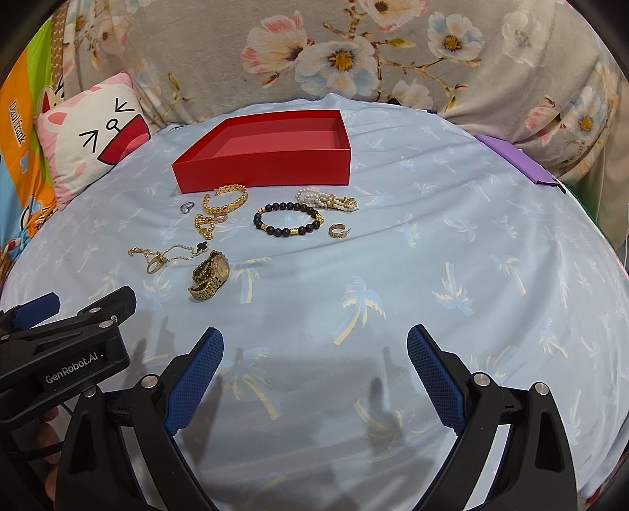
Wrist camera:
closest between the point at (496, 174) and the point at (289, 402)	the point at (289, 402)
the point at (294, 196) camera range	28.4 cm
farther from viewpoint the point at (139, 215) vs the point at (129, 325)	the point at (139, 215)
estimated 3D distance, the point at (340, 338) to the point at (289, 402)	5.6 cm
the point at (340, 338) observed depth	16.1 cm
camera depth of the point at (205, 426)	11.6 cm
